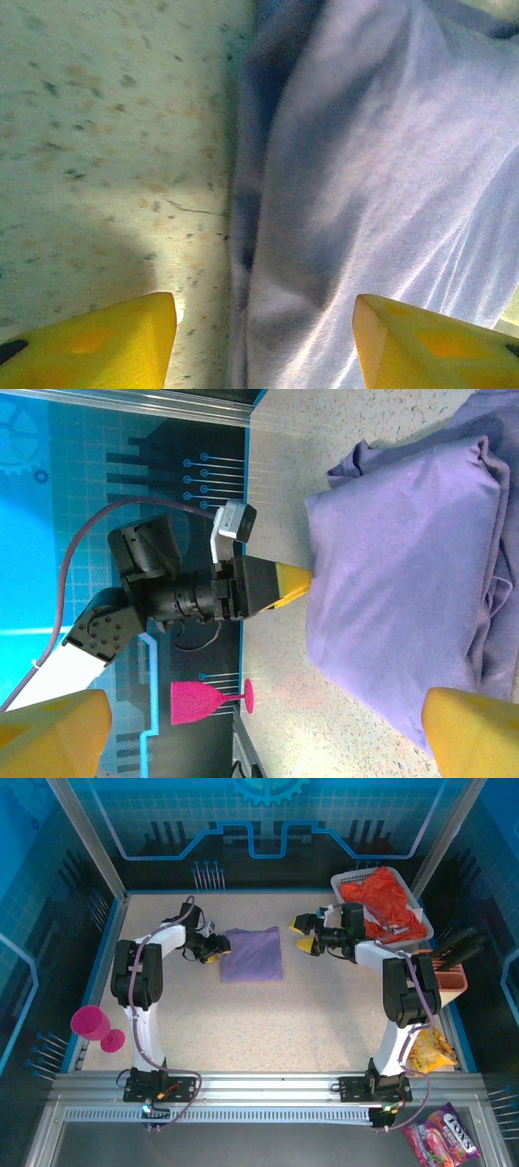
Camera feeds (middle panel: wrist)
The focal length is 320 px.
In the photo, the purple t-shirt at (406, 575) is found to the right of the gripper.
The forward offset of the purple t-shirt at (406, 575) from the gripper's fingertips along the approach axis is 0.126 m.
